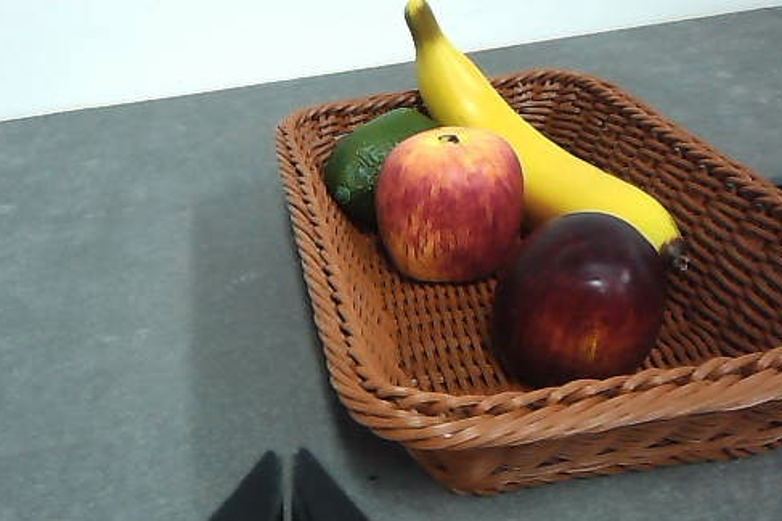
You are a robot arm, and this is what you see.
gripper aperture needed for the red-orange apple at (448, 187)? Answer in a sentence.
For the red-orange apple at (448, 187), the width is 0.066m.
Between the banana at (562, 184) and the red-orange apple at (448, 187), what's the distance? Answer in a sentence.
A straight line from the banana at (562, 184) to the red-orange apple at (448, 187) would be 0.068m long.
How far are the brown wicker basket at (416, 375) and the green fruit at (352, 168) from each other? Answer in a sentence.
A straight line from the brown wicker basket at (416, 375) to the green fruit at (352, 168) would be 0.130m long.
